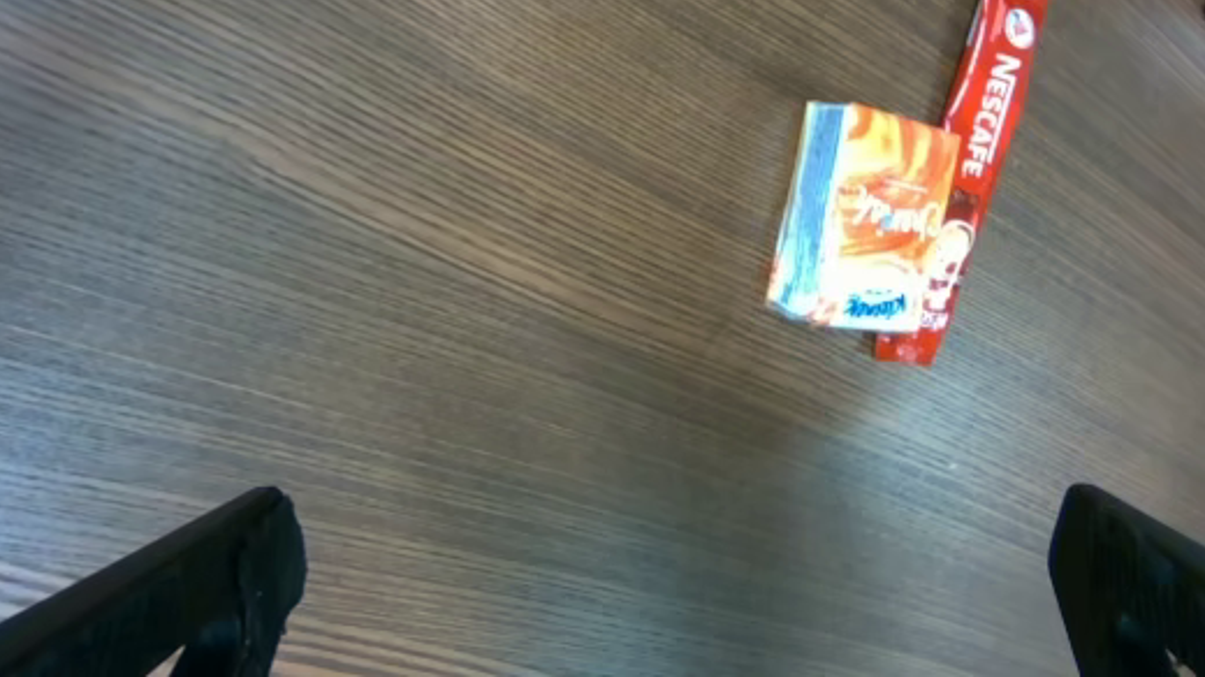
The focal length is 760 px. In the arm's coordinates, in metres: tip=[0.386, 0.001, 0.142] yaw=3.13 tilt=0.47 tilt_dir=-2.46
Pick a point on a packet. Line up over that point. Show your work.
Packet: pixel (988, 93)
Spot straight below the gripper: (494, 294)
Offset right in the picture ≈ 0.184 m
Offset up in the picture ≈ 0.067 m
Picture right, in the arm's axes = (cos(yaw), sin(yaw)) = (cos(3.13), sin(3.13)) = (-1.000, 0.012)
Picture up, in the arm's axes = (-sin(yaw), cos(yaw)) = (-0.012, -1.000)
Move = offset right × picture right + offset up × picture up = 0.184 × (-1.000, 0.012) + 0.067 × (-0.012, -1.000) = (-0.185, -0.065) m
Target = tip + move = (0.386, 0.001) + (-0.185, -0.065) = (0.201, -0.064) m
Distance to move = √((-0.185)² + (-0.065)²) = 0.196 m
Already lined up (within 0.02 m)? 0.196 ≥ 0.02, so no
